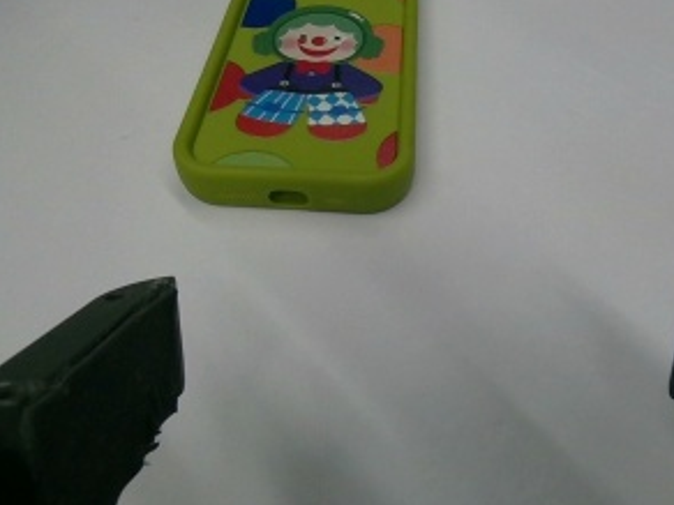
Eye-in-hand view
[request] Nearer to camera: the green phone case @ column 305, row 91, or the point at column 453, row 259?
[A] the point at column 453, row 259
[B] the green phone case @ column 305, row 91
[reply] A
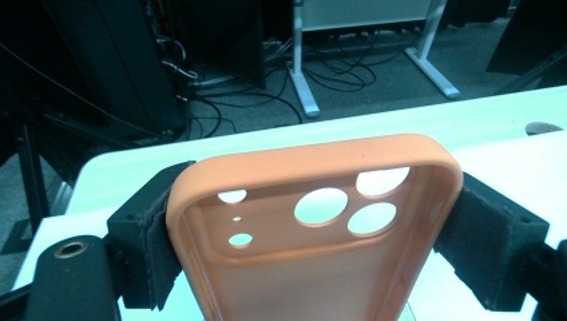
[request] Nearer to camera: the point at column 294, row 177, or the point at column 103, row 86?
[A] the point at column 103, row 86
[B] the point at column 294, row 177
[reply] B
